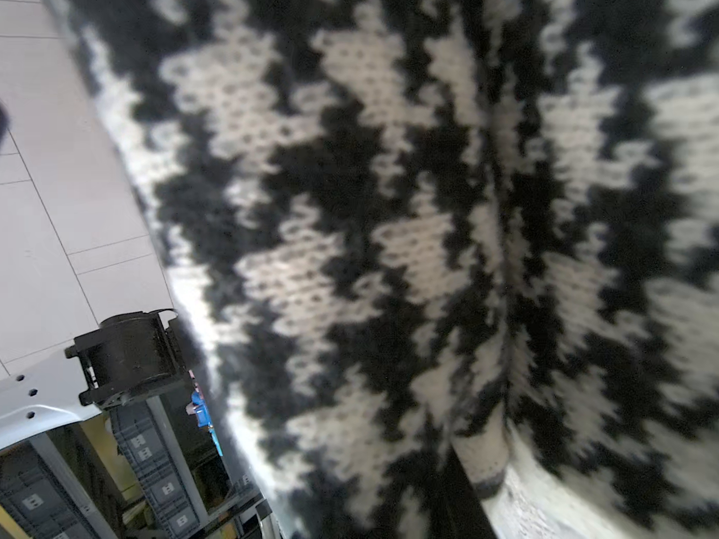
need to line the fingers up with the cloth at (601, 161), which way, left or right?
right
